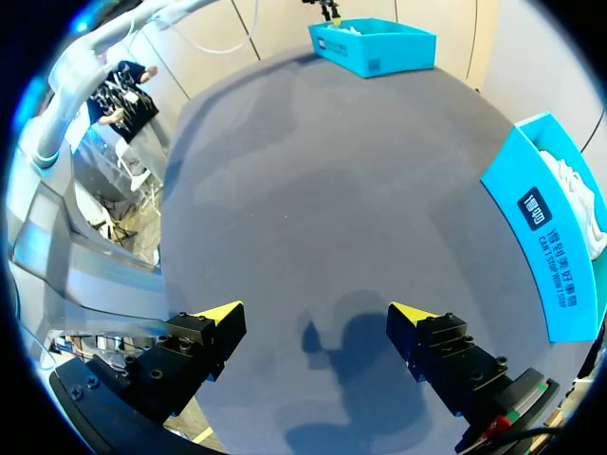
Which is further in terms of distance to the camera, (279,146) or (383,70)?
(383,70)

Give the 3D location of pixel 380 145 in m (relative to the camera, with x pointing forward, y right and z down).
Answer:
(0.326, 0.116, -0.160)

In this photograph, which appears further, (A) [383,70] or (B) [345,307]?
(A) [383,70]

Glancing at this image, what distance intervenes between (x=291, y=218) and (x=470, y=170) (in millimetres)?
337

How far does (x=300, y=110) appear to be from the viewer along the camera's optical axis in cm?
40.9

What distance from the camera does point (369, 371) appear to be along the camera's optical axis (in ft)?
0.680

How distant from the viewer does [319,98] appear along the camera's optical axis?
1.366ft

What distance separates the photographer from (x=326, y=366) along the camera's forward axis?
221 millimetres

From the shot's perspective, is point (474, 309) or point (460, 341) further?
point (474, 309)

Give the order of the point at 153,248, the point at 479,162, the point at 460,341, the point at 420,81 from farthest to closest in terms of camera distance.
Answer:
the point at 153,248 > the point at 420,81 > the point at 479,162 > the point at 460,341

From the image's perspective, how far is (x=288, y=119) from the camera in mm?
402

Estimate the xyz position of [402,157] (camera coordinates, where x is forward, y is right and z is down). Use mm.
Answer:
(308, 149, -131)

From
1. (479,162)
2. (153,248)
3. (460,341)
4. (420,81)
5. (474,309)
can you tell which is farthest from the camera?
(153,248)

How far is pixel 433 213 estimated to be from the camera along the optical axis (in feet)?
0.864

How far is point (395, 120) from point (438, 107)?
5.68 inches

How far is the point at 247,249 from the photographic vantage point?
304 millimetres

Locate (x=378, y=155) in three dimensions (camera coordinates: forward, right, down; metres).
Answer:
(0.318, 0.108, -0.135)

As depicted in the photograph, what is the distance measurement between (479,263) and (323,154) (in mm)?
319

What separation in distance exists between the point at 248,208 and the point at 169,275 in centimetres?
22.7

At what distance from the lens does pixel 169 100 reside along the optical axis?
1265 millimetres

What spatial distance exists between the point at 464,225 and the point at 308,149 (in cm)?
30.2

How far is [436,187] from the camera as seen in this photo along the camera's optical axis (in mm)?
276

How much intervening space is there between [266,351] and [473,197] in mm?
406
